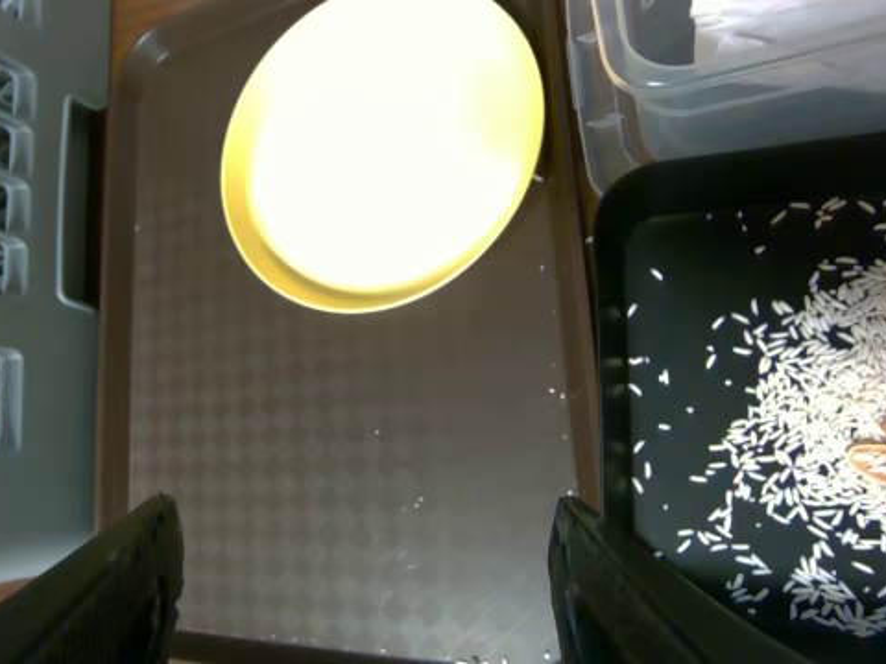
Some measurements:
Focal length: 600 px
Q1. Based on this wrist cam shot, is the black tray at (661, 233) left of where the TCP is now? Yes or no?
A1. No

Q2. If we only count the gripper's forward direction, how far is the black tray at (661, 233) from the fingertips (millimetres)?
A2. 187 millimetres

